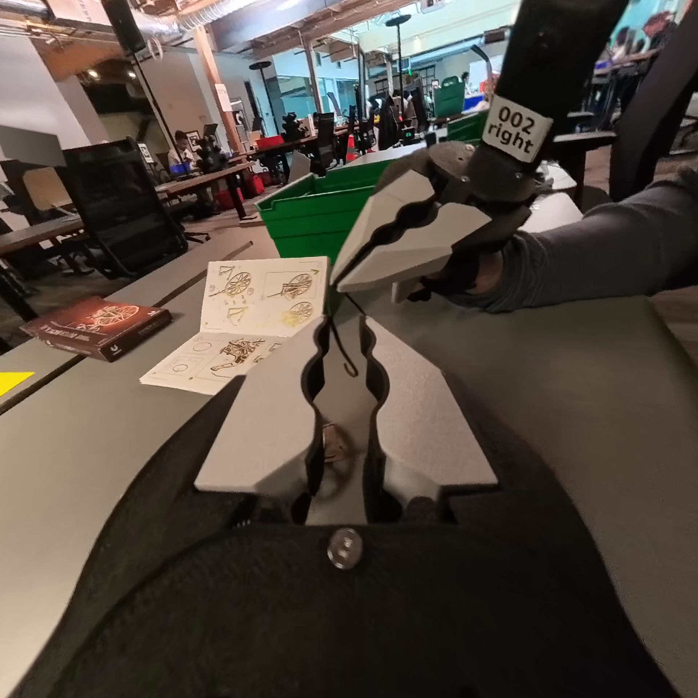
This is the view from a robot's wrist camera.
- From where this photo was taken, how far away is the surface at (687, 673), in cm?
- It's about 10.1 cm away.
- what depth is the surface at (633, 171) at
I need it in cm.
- Its depth is about 79.6 cm.
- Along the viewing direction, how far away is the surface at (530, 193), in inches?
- About 7.3 in.
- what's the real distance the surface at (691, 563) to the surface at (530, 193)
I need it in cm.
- I get 19.9 cm.
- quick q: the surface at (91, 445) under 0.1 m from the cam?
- Nope
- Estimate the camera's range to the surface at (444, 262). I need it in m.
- The depth is 0.162 m.
